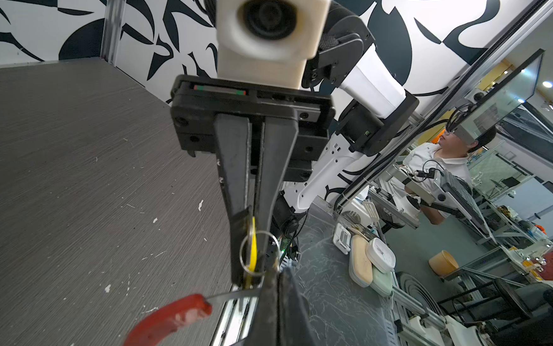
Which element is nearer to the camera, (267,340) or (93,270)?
(267,340)

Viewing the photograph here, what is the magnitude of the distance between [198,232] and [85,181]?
0.247 meters

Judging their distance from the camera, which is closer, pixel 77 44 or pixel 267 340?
pixel 267 340

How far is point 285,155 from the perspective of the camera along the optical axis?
0.113 m

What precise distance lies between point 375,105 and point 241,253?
0.313m

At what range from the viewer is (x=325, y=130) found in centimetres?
14.6

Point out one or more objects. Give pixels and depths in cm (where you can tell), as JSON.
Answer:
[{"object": "small silver ring", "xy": [259, 253]}, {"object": "red sleeve", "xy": [163, 320], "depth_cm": 10.4}]

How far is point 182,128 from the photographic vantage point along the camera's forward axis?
12.1 cm

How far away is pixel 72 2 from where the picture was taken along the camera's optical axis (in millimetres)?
575

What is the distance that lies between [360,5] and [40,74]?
87.2 centimetres

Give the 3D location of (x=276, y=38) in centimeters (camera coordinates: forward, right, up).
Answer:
(6.9, 0.0, 4.3)

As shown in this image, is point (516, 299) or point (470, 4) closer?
point (470, 4)

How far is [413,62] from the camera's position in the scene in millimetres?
605

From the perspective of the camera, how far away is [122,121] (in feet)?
1.943

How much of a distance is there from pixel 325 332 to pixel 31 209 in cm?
61.9

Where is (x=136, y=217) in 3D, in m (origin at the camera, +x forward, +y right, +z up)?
(0.449, -0.292, -0.086)

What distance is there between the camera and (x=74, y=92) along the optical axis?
1.857ft

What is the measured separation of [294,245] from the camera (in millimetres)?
634
